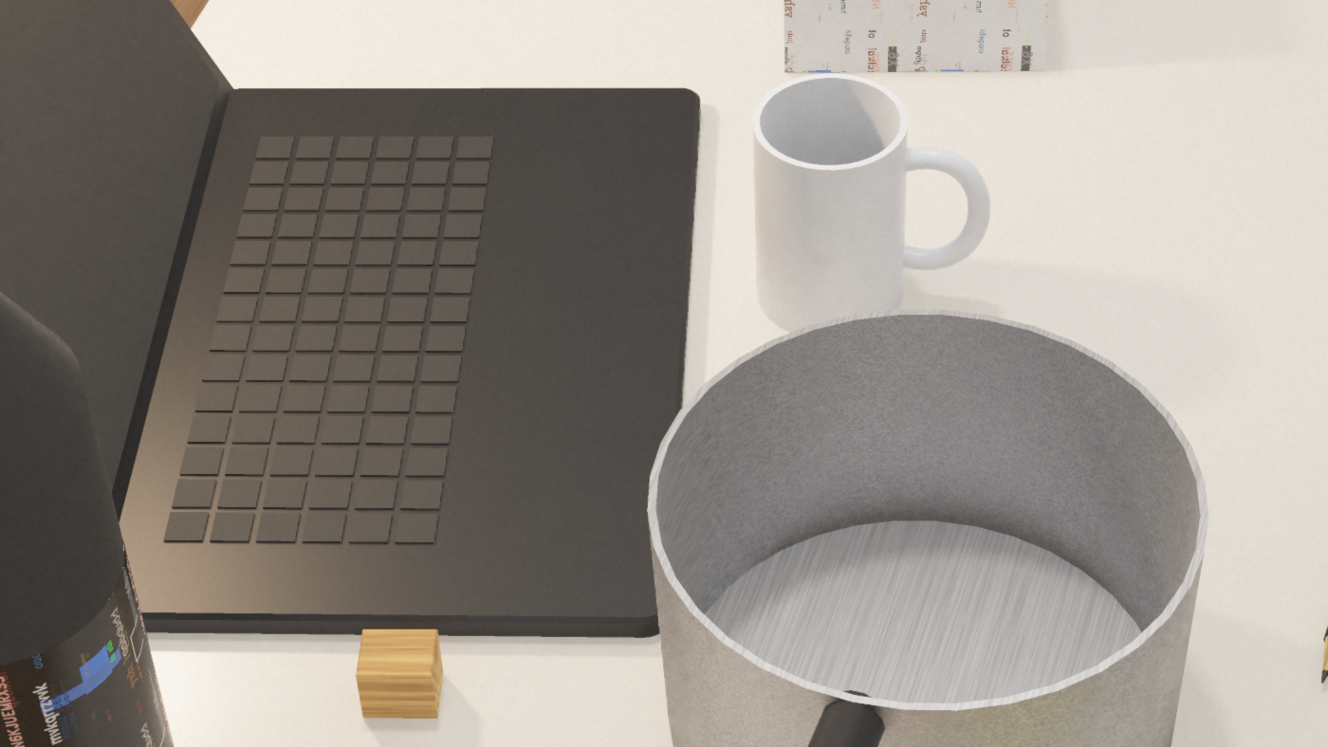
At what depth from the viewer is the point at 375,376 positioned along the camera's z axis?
123.2 cm

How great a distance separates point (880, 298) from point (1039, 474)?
0.149 meters

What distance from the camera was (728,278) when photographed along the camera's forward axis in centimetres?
128.8

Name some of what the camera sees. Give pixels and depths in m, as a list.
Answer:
- mug (845,209): 1.204 m
- pot (925,543): 1.159 m

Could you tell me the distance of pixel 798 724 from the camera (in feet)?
3.207

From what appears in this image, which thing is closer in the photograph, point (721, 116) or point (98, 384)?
point (98, 384)

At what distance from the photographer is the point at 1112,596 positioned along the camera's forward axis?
1.134m

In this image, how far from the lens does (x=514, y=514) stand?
3.835 feet

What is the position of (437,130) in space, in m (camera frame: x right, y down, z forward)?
(-0.107, -0.115, 1.355)

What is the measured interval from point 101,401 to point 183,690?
5.45 inches

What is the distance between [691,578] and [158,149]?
35.5cm

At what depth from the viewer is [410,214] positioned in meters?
1.309

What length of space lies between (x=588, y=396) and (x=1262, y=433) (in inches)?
11.21

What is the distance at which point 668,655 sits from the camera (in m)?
1.043

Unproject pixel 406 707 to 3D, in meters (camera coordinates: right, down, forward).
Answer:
(-0.099, 0.129, 1.103)

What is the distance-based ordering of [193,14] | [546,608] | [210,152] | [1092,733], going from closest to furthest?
1. [1092,733]
2. [546,608]
3. [210,152]
4. [193,14]

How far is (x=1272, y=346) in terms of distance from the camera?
48.86 inches

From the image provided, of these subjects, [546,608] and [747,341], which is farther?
[747,341]
